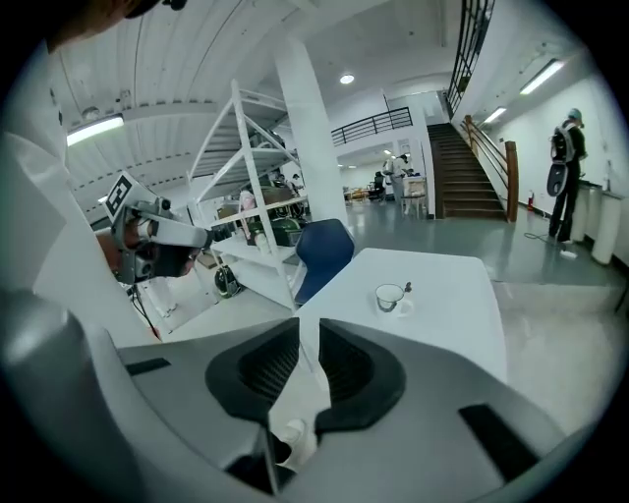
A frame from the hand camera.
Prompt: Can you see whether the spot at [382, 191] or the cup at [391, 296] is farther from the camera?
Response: The spot at [382, 191].

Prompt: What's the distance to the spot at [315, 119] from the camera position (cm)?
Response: ~99.4 centimeters.

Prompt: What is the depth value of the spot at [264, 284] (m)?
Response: ~1.747 meters.

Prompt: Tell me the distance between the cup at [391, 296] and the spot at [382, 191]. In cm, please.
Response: ~606.4 centimeters.

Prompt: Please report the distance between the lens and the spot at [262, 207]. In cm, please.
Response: ~97.4 centimeters.

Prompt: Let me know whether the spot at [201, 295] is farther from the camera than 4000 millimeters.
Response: No.

